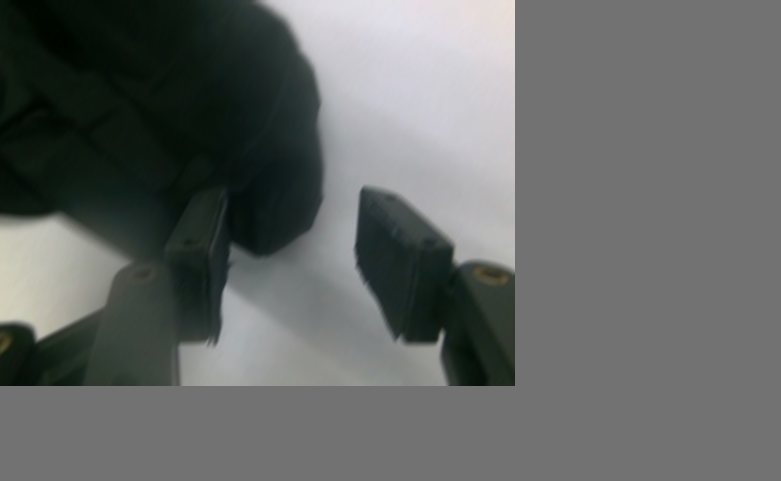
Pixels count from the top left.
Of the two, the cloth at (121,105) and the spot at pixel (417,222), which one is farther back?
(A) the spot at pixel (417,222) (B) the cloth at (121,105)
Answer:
B
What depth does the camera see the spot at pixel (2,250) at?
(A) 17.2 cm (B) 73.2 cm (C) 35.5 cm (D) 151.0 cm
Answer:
A
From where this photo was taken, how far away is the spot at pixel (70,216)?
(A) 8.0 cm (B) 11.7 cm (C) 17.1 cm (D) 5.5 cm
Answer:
C
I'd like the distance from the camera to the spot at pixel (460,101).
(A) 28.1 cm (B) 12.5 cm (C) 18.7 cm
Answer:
C
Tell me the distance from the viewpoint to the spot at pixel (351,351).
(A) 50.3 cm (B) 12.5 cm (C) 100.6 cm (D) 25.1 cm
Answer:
B
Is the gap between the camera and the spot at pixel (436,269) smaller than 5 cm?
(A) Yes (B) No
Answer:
B
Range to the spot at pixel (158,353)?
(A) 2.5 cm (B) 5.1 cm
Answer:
B
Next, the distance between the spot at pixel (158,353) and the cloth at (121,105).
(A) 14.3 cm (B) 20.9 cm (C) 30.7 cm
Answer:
A
